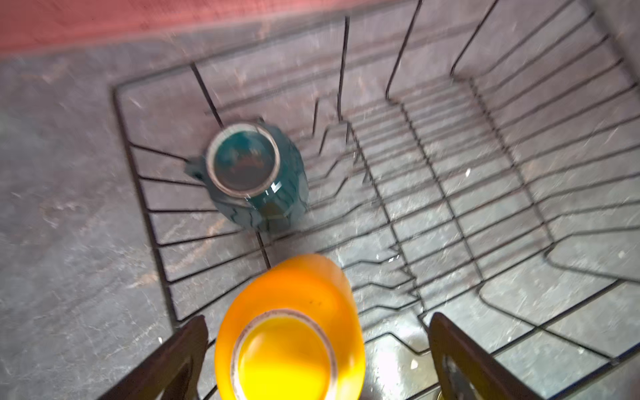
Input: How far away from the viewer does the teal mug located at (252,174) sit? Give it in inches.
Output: Looks like 5.7 inches.
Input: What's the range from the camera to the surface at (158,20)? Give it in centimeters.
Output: Its depth is about 32.1 centimeters.
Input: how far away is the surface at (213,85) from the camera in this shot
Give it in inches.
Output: About 12.0 inches.
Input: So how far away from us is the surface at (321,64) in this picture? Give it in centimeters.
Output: Somewhere near 32.2 centimeters.
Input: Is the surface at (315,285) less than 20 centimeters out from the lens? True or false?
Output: true
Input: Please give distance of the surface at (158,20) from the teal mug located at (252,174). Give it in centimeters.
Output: That's roughly 34.0 centimeters.
